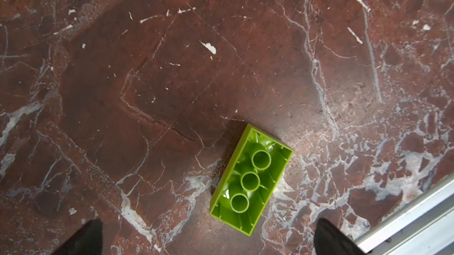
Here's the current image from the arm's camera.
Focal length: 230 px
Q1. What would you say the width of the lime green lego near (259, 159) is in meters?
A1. 0.035 meters.

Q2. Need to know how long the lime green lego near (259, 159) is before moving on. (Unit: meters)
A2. 0.064 meters.

